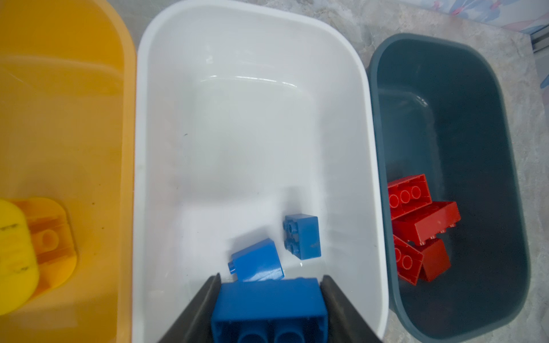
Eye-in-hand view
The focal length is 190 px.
In the image, should the blue brick located at x=254, y=263 move up or down to reach the yellow tub located at x=67, y=50?
Answer: Up.
Someone wants to drag the yellow tub located at x=67, y=50 to the blue brick located at x=254, y=263. Do they drag it right or left in the picture?
Answer: Right.
Relative to the blue block located at x=302, y=241, tell me if the yellow tub located at x=67, y=50 is right or left in the image.
Answer: Left.
To get the yellow tub located at x=67, y=50 to the blue block located at x=302, y=241, which way does it have to go in the frame: down or up?
Answer: Down.
In the direction the gripper is pointing, would moving 0.04 metres take the fingertips beyond the blue block located at x=302, y=241?
Answer: No.
